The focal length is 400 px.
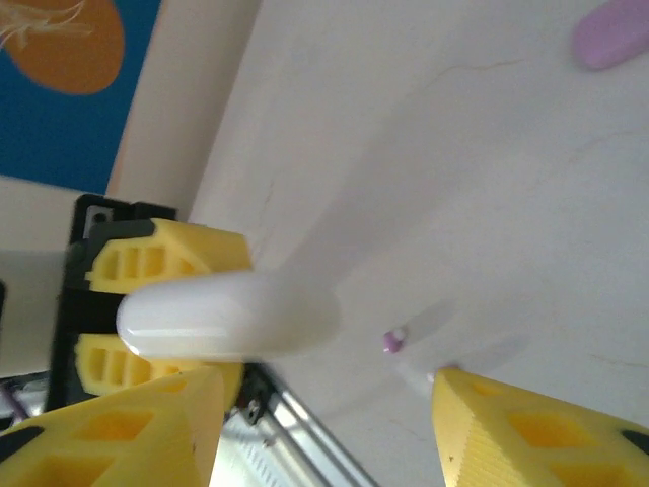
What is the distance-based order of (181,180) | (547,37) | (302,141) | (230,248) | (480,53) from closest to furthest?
(230,248), (547,37), (480,53), (302,141), (181,180)

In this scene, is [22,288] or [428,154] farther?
[428,154]

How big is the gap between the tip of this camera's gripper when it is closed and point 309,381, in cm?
40.3

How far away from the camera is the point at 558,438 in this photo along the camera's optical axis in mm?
68

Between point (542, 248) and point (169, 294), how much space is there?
12.20 inches

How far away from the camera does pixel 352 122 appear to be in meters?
0.48

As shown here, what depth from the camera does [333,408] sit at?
17.52 inches

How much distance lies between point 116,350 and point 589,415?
0.13 m

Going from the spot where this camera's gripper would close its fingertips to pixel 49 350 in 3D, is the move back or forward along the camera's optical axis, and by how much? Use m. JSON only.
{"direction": "forward", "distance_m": 0.069}

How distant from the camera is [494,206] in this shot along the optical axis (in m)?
0.35

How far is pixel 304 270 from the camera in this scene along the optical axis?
19.87 inches

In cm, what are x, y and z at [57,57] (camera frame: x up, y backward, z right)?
(26.3, -56.1, -37.6)

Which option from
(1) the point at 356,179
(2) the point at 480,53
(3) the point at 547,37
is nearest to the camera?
(3) the point at 547,37

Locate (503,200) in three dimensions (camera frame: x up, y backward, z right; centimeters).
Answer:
(3.6, -34.7, 16.0)

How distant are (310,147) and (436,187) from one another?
0.20 m

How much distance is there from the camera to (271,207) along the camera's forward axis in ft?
1.86

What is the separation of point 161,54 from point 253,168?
251mm

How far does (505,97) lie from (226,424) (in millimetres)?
543

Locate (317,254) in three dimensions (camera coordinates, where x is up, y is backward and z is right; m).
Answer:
(-0.015, -0.492, -0.004)

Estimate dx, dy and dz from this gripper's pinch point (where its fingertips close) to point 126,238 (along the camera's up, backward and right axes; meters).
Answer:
(0.035, -0.046, -0.070)

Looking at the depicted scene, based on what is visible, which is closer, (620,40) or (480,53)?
(620,40)

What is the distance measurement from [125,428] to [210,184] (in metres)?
0.65

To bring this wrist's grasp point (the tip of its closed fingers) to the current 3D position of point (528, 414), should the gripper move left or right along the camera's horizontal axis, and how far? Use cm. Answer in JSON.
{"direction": "right", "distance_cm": 3.5}

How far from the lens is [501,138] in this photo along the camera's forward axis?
35.5cm

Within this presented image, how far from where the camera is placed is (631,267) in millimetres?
280

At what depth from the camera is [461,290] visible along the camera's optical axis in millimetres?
362

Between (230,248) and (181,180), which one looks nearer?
(230,248)
